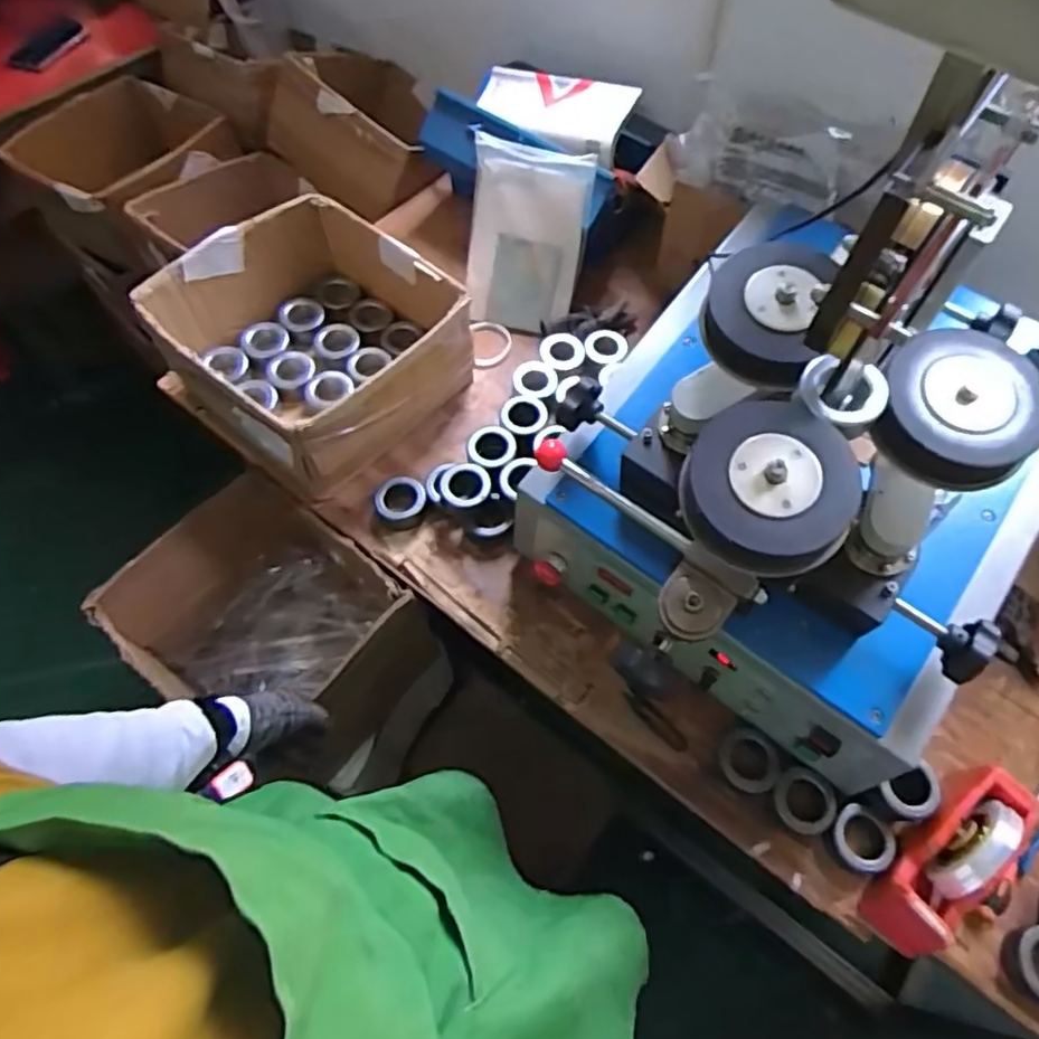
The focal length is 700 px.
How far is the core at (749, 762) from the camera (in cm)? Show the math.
Opposite edges: (749, 728), (749, 795)
Physical size ≈ 7.7 cm
Size in the image = 795 − 728 = 67 px
Distance from the camera = focal length × physical size ÷ size in the image = 700 × 7.7 ÷ 67 = 80.4 cm
